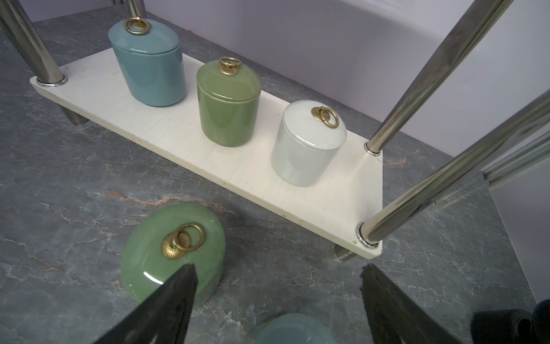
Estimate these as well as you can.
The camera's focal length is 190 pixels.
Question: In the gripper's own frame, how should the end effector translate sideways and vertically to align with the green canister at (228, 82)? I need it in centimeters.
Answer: left 5.6 cm and up 7.1 cm

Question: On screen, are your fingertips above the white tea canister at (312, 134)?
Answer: no

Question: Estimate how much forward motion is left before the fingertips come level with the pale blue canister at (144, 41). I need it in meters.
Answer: 0.194 m

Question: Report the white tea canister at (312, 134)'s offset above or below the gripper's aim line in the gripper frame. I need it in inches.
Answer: up 1.1 in

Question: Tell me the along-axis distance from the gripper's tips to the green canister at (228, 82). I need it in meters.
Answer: 0.167 m

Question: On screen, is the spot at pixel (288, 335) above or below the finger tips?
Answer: below

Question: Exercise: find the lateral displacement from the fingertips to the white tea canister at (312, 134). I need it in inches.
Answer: right 1.4 in

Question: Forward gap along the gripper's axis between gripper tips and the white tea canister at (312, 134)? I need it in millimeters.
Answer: 131 mm

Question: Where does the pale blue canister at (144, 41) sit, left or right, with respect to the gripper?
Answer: left

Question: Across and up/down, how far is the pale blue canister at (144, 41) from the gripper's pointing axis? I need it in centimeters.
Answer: left 15.5 cm and up 11.0 cm

